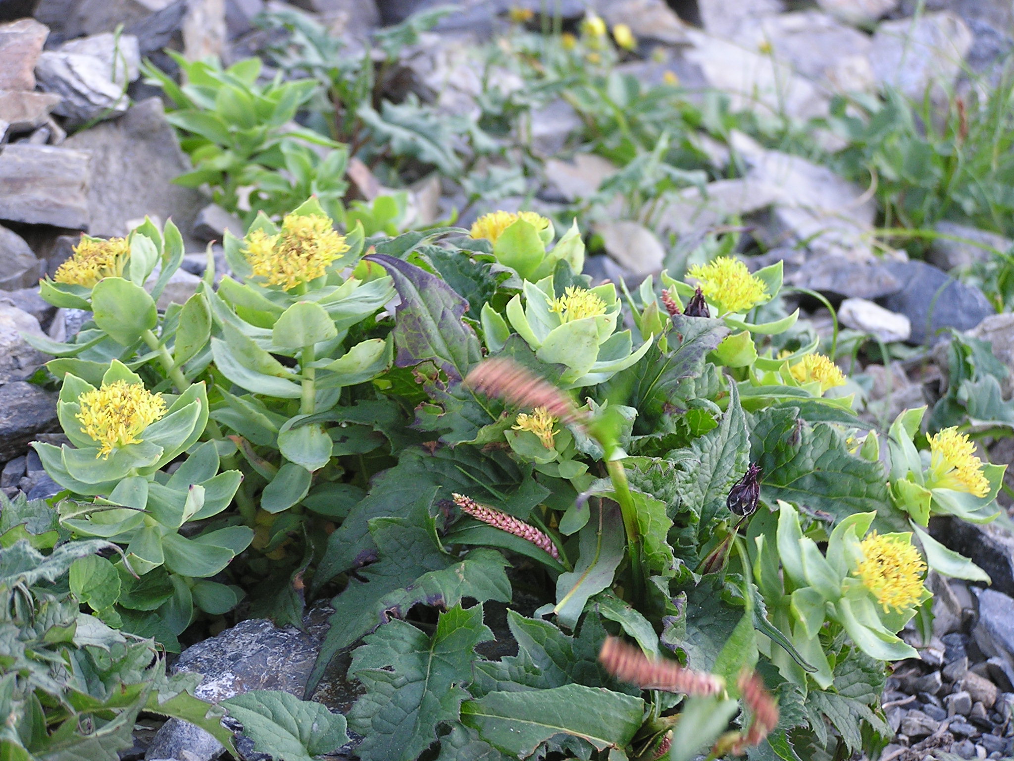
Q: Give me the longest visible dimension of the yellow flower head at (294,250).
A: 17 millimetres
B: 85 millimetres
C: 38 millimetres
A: C: 38 millimetres
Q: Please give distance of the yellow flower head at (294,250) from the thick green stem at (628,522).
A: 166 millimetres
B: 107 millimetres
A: A: 166 millimetres
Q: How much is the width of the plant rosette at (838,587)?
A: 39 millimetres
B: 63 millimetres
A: B: 63 millimetres
